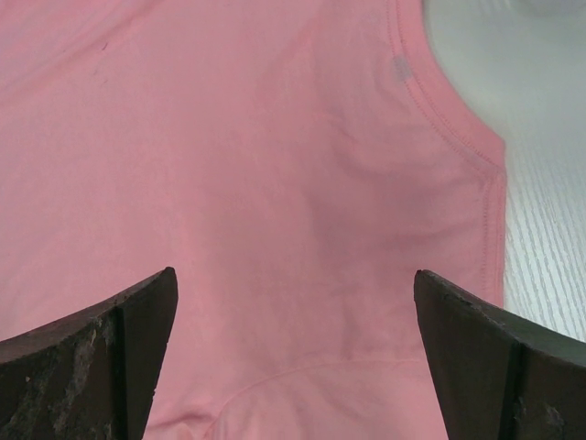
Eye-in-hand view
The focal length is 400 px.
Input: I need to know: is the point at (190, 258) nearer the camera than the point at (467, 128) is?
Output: no
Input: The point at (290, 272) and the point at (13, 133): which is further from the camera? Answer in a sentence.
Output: Checking the point at (290, 272) against the point at (13, 133), the farther from the camera turns out to be the point at (13, 133).
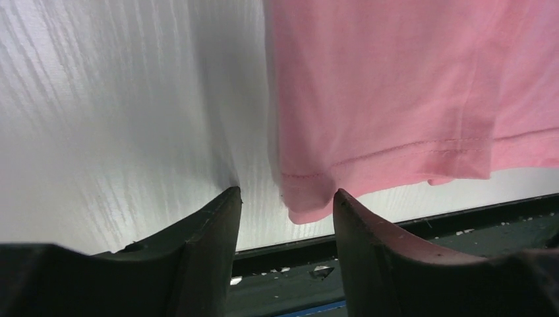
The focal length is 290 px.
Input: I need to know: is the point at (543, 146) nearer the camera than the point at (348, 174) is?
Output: no
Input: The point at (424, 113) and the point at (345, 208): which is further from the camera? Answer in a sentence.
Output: Checking the point at (424, 113) against the point at (345, 208), the farther from the camera turns out to be the point at (424, 113).
